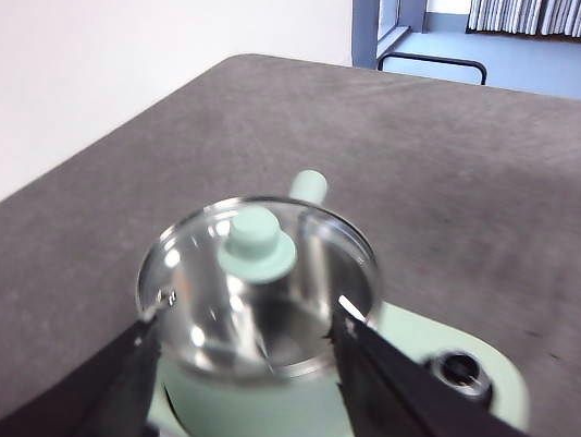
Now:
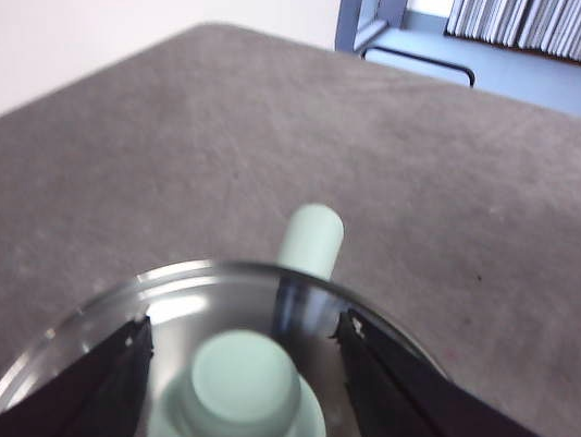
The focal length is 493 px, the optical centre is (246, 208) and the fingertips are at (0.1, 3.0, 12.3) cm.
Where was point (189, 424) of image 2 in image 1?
[235, 245]
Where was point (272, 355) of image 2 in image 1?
[268, 215]
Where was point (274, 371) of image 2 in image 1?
[269, 221]
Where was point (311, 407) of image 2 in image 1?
[289, 240]
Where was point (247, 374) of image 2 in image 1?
[257, 222]
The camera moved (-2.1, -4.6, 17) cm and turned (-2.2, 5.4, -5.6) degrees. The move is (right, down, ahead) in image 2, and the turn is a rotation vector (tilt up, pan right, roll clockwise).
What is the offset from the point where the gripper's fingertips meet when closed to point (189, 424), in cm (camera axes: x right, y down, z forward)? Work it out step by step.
Match in image 1: (235, 245)
Lens distortion: small
Corrected for the turn = (235, 245) rotated by (2.2, -5.4, 5.6) degrees = (186, 223)
Disparity in y = 223 - 424 = -201 px
Pixels from centre = 223 - 208 = 15 px
Depth = (focal length · move down - pixels from centre · move ahead) / disparity = (493 · (-4.6) - 15 · 17) / (-201) = (-2267.8 - 255) / (-201) = -2522.8 / (-201) = 12.6 cm
Right of the camera = (x - centre x) · depth / focal length = (189 - 246) · 12.6 / 493 = -1.5 cm
Down from the camera = (y - centre y) · depth / focal length = (424 - 208) · 12.6 / 493 = 5.5 cm
From the fingertips = (right, down, depth) - fingertips = (-1.5, 5.5, 12.6) - (0.1, 3.0, 12.3) = (-1.6, 2.5, 0.3) cm
Is that point where the fingertips would close? no
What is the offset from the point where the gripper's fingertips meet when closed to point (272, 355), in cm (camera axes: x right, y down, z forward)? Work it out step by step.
Match in image 1: (268, 215)
Lens distortion: small
Corrected for the turn = (268, 215) rotated by (2.2, -5.4, 5.6) degrees = (222, 196)
Disparity in y = 196 - 355 = -159 px
Pixels from centre = 196 - 208 = -12 px
Depth = (focal length · move down - pixels from centre · move ahead) / disparity = (493 · (-4.6) - (-12) · 17) / (-159) = (-2267.8 - (-204)) / (-159) = -2063.8 / (-159) = 13.0 cm
Right of the camera = (x - centre x) · depth / focal length = (272 - 246) · 13.0 / 493 = 0.7 cm
Down from the camera = (y - centre y) · depth / focal length = (355 - 208) · 13.0 / 493 = 3.9 cm
From the fingertips = (right, down, depth) - fingertips = (0.7, 3.9, 13.0) - (0.1, 3.0, 12.3) = (0.6, 0.9, 0.7) cm
Is that point where the fingertips would close? maybe
